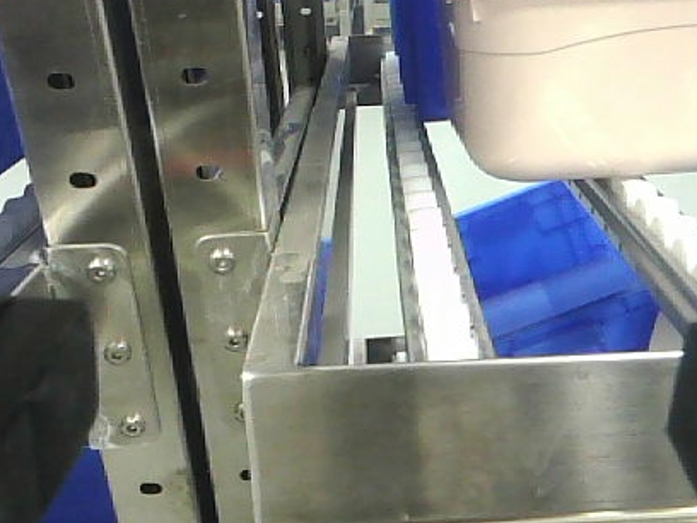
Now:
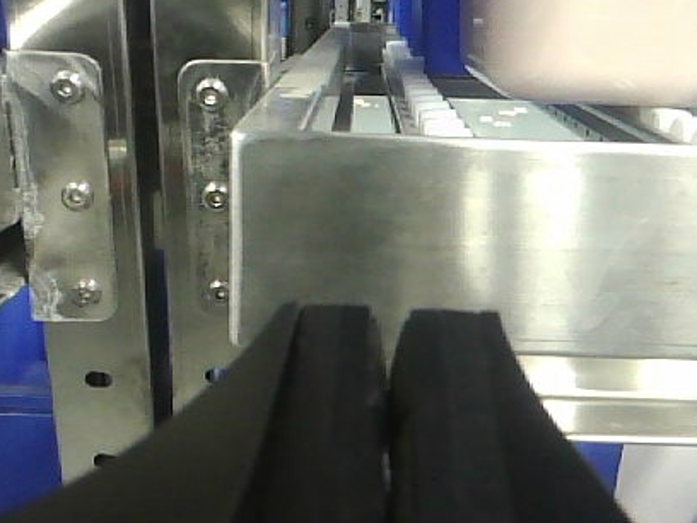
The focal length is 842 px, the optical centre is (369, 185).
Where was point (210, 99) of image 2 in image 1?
[222, 265]
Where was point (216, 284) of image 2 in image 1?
[237, 424]
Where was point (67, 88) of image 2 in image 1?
[101, 272]
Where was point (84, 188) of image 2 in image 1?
[123, 346]
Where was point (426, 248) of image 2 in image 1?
[403, 445]
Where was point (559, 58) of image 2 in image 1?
[530, 147]
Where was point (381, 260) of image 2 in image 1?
[367, 456]
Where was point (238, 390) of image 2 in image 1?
on the gripper
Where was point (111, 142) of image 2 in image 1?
[138, 308]
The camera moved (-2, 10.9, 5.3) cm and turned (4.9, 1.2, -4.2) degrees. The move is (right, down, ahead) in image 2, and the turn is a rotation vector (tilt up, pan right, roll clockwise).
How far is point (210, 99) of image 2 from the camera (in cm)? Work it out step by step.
Same point in image 1: (222, 265)
Lens distortion: small
Corrected for the turn = (222, 265) rotated by (-4.9, -1.2, 4.2) degrees = (194, 327)
Shift in y = 327 − 99 = 228 px
Pixels from centre = 327 − 185 = 142 px
Depth = (focal length × move down − pixels from centre × move ahead) / shift = (842 × 10.9 − 142 × 5.3) / 228 = (9177.8 − 752.6) / 228 = 8425.2 / 228 = 37.0 cm
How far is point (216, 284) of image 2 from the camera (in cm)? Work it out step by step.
Same point in image 1: (237, 424)
Lens distortion: small
Corrected for the turn = (237, 424) rotated by (-4.9, -1.2, 4.2) degrees = (194, 494)
Shift in y = 494 − 284 = 210 px
Pixels from centre = 494 − 185 = 309 px
Depth = (focal length × move down − pixels from centre × move ahead) / shift = (842 × 10.9 − 309 × 5.3) / 210 = (9177.8 − 1637.7) / 210 = 7540.1 / 210 = 35.9 cm
